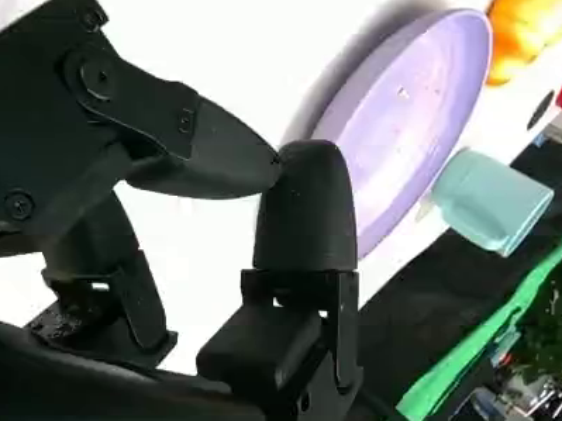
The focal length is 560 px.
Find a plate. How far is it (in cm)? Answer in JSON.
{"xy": [407, 110], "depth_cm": 38.2}
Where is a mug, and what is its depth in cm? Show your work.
Location: (489, 203)
Edge pixels: (465, 238), (508, 166)
Size in pixels = √((508 − 465)² + (238 − 166)²) = 84 px
Real size ≈ 8.0 cm
Distance = focal length × real size ÷ size in pixels = 560 × 8.0 ÷ 84 = 53.3 cm
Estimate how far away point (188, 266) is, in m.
0.30
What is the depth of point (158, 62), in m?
0.19
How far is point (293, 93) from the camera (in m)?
0.27
